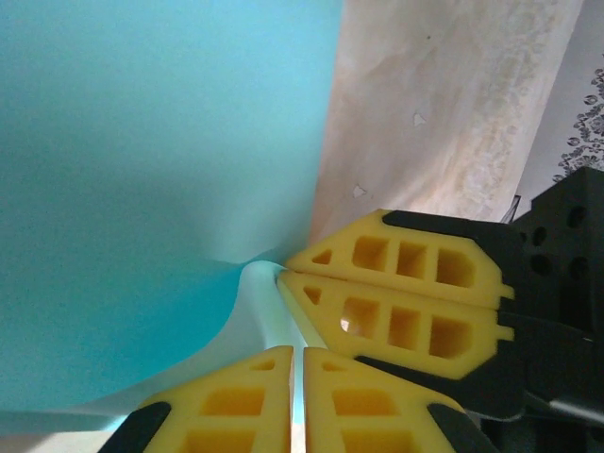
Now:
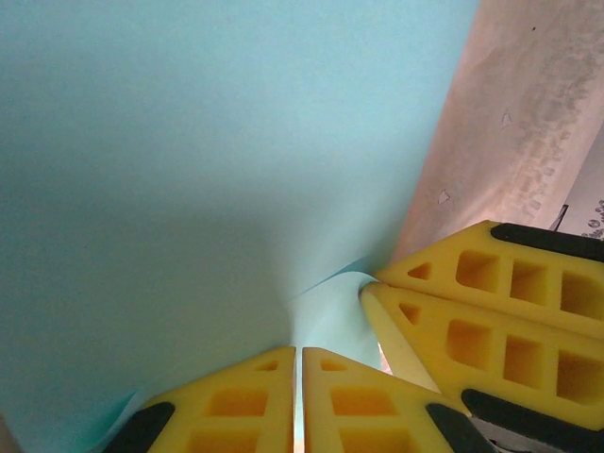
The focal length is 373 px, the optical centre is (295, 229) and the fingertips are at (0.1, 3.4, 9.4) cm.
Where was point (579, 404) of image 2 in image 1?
[446, 359]
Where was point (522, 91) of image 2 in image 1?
[430, 92]
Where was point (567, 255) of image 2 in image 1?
[442, 234]
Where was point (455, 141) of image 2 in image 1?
[360, 140]
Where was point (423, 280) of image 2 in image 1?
[324, 265]
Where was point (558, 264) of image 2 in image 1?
[435, 243]
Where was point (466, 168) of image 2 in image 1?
[381, 164]
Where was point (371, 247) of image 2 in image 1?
[280, 239]
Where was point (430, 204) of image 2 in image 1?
[344, 198]
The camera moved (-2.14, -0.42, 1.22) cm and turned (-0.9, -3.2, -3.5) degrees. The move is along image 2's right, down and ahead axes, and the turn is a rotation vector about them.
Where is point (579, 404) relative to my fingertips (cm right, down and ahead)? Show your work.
In image 1: (446, 359)
Lens distortion: small
With the camera's turn undone = (446, 359) rotated by (0.9, 3.2, 3.5) degrees = (462, 365)
Shift in x = 462 − 579 = -117 px
Pixels from centre = 462 − 295 = 167 px
Depth = (focal length × move right − pixels from centre × move ahead) ÷ shift = (373 × (-2.14) − 167 × 1.22) ÷ (-117) = (-798.22 − 203.74) ÷ (-117) = -1001.96 ÷ (-117) = 8.6 cm
Right of the camera = (x − centre x) × depth ÷ focal length = (579 − 295) × 8.6 ÷ 373 = 6.5 cm
Down from the camera = (y − centre y) × depth ÷ focal length = (404 − 229) × 8.6 ÷ 373 = 4.0 cm
From the fingertips = (right, down, depth) − fingertips = (6.5, 4.0, 8.6) − (0.1, 3.4, 9.4) = (6.4, 0.6, -0.8) cm
Is that point where the fingertips would close? no
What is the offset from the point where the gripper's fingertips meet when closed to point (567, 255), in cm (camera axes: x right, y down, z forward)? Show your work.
In image 1: (442, 234)
Lens distortion: small
With the camera's turn undone = (442, 234) rotated by (0.9, 3.2, 3.5) degrees = (466, 238)
Shift in x = 466 − 567 = -101 px
Pixels from centre = 466 − 295 = 171 px
Depth = (focal length × move right − pixels from centre × move ahead) ÷ shift = (373 × (-2.14) − 171 × 1.22) ÷ (-101) = (-798.22 − 208.62) ÷ (-101) = -1006.84 ÷ (-101) = 10.0 cm
Right of the camera = (x − centre x) × depth ÷ focal length = (567 − 295) × 10.0 ÷ 373 = 7.3 cm
Down from the camera = (y − centre y) × depth ÷ focal length = (255 − 229) × 10.0 ÷ 373 = 0.7 cm
From the fingertips = (right, down, depth) − fingertips = (7.3, 0.7, 10.0) − (0.1, 3.4, 9.4) = (7.2, -2.7, 0.6) cm
Is that point where the fingertips would close? no
